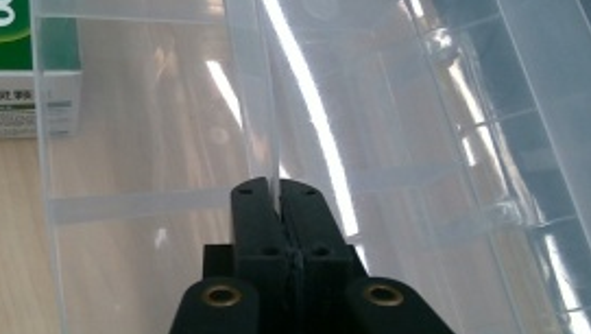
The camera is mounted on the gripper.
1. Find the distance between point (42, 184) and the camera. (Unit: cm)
Estimated at 26.0 centimetres.
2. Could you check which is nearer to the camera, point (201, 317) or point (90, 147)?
The closer one is point (201, 317).
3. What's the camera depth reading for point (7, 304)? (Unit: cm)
Point (7, 304) sits about 24.1 centimetres away.
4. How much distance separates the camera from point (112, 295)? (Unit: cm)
Maybe 26.7 centimetres.
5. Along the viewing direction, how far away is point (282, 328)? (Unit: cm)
8.1 centimetres or so.
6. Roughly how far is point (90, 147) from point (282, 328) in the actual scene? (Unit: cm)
Around 24.2 centimetres, point to point.
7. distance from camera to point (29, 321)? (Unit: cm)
It's roughly 24.4 centimetres from the lens.
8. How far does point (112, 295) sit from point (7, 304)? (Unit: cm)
I get 5.7 centimetres.
